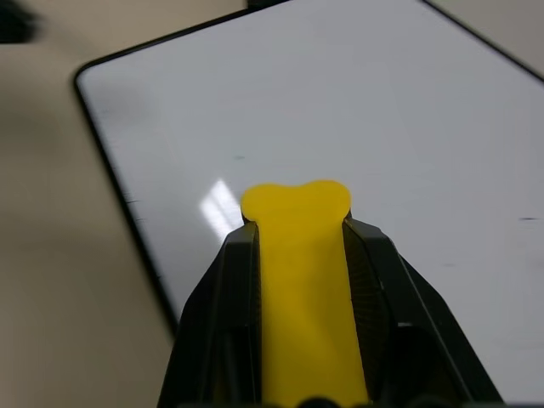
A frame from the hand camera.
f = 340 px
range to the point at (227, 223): 12.1 cm
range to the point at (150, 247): 11.4 cm
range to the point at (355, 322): 8.3 cm
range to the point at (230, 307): 6.4 cm
